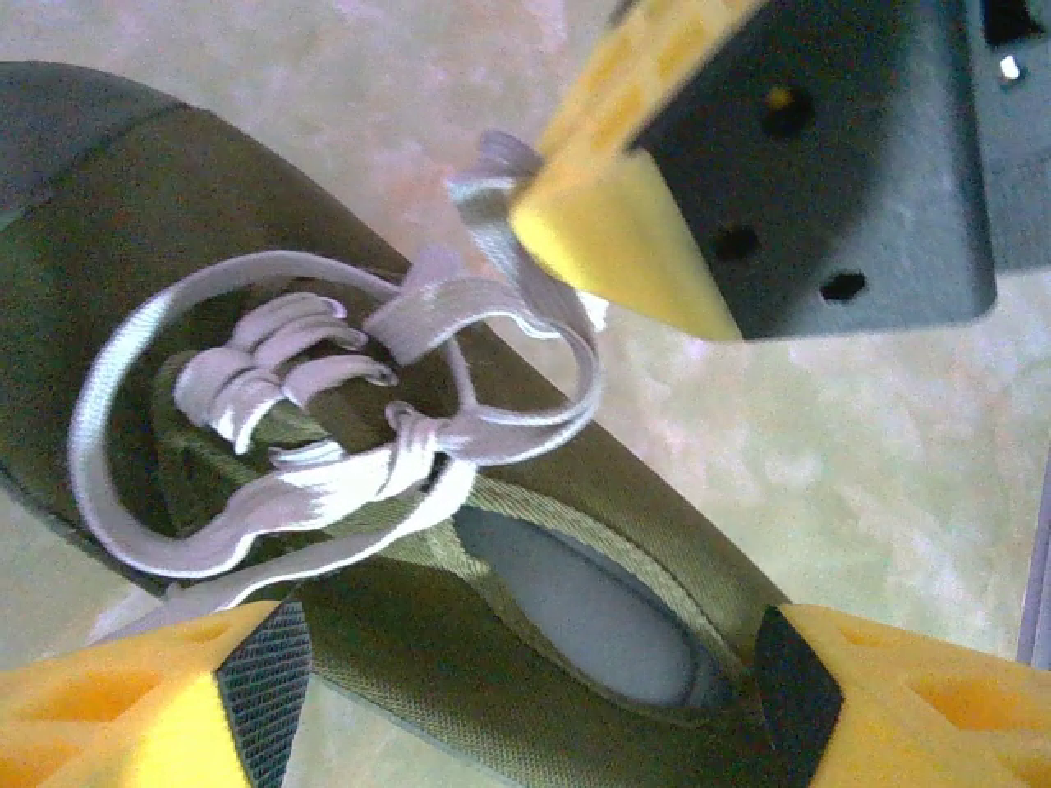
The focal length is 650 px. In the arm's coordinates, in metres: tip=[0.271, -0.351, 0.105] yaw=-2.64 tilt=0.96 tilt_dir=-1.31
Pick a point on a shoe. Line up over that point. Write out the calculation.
Shoe: at (537, 606)
Where the gripper would land: (454, 619)
Error right in the picture ≈ 0.022 m
Error up in the picture ≈ 0.004 m
Picture right, in the arm's axes = (cos(yaw), sin(yaw)) = (cos(-2.64), sin(-2.64)) = (-0.877, -0.481)
Picture up, in the arm's axes = (-sin(yaw), cos(yaw)) = (0.481, -0.877)
Move = error right × picture right + error up × picture up = 0.022 × (-0.877, -0.481) + 0.004 × (0.481, -0.877) = (-0.017, -0.014) m
Target = tip + move = (0.271, -0.351) + (-0.017, -0.014) = (0.254, -0.365) m
Distance to move = √((-0.017)² + (-0.014)²) = 0.022 m
Lined up already (within 0.02 m)? 0.022 ≥ 0.02, so no
